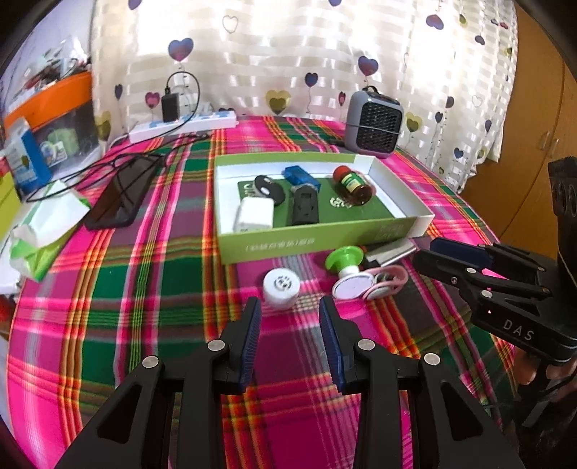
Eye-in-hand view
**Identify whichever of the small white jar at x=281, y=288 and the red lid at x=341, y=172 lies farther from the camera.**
My answer is the red lid.

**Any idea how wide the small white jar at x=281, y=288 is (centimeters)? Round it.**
Around 3 cm across.

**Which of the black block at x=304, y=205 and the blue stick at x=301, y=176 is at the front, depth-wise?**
It looks like the black block is nearer.

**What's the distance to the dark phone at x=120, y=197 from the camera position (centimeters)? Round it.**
22 cm.

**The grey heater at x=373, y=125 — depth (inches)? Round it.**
It's about 14 in away.

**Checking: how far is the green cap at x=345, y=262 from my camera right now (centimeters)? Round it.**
The green cap at x=345, y=262 sits about 17 cm away.

